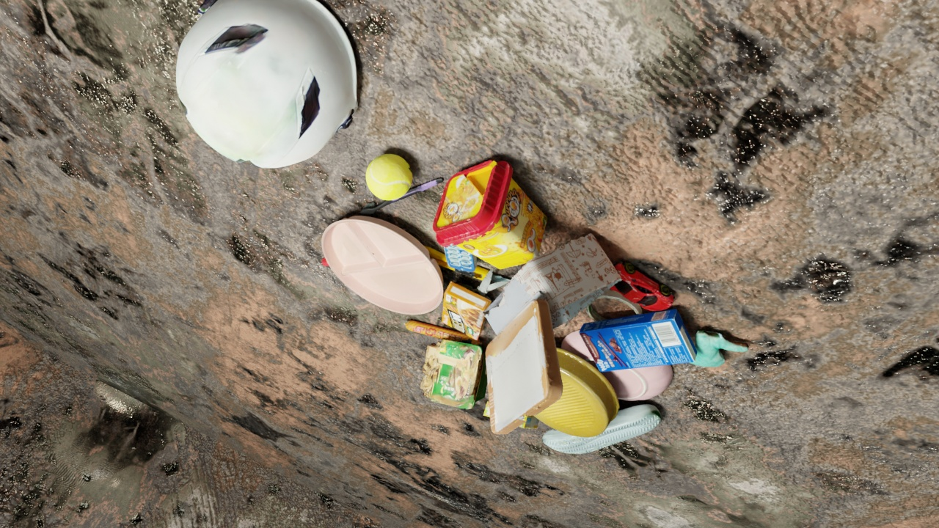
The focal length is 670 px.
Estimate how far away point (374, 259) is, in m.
1.131
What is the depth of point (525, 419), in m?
1.361
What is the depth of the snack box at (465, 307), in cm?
116.5
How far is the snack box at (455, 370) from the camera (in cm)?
128.7
